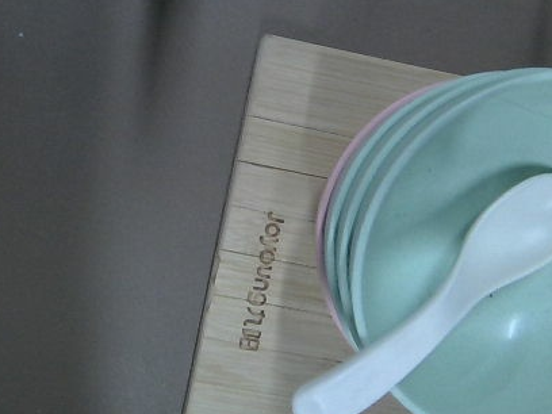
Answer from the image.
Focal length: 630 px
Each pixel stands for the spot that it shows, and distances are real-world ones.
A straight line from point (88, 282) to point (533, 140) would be 21.5 cm long.
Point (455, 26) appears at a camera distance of 33.1 cm.
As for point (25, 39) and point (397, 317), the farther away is point (25, 39).
